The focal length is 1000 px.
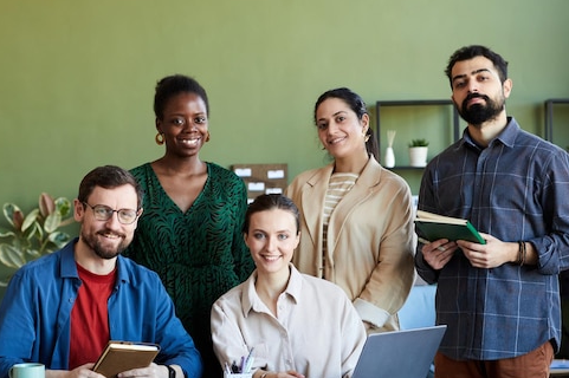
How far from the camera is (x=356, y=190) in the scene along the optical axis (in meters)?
3.13

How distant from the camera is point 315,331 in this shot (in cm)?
267

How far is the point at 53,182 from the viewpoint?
6821 mm

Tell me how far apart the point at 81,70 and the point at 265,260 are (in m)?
4.44

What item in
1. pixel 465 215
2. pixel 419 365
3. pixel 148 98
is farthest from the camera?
pixel 148 98

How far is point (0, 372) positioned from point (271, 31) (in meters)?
4.57

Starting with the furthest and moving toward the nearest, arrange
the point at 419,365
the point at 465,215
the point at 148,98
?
1. the point at 148,98
2. the point at 465,215
3. the point at 419,365

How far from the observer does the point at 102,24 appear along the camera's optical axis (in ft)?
22.4

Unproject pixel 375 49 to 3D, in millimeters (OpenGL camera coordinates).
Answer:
(618, 951, -6762)

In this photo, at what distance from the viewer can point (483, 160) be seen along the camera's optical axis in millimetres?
2939

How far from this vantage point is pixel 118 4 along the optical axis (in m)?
6.82

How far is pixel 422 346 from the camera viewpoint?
243 centimetres

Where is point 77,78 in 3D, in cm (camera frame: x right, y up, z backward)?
(-141, 75, -682)

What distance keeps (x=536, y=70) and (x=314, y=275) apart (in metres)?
4.09

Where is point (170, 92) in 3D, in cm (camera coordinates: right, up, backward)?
(-36, 30, -313)

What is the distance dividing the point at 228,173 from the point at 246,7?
3.76 metres

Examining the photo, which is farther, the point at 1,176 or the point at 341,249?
the point at 1,176

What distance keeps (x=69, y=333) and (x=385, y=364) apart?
2.82 ft

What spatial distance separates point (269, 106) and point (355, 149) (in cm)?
365

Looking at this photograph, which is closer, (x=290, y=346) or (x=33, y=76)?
(x=290, y=346)

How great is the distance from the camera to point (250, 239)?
9.10 feet

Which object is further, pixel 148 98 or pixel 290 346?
pixel 148 98

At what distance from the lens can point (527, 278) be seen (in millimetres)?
2846
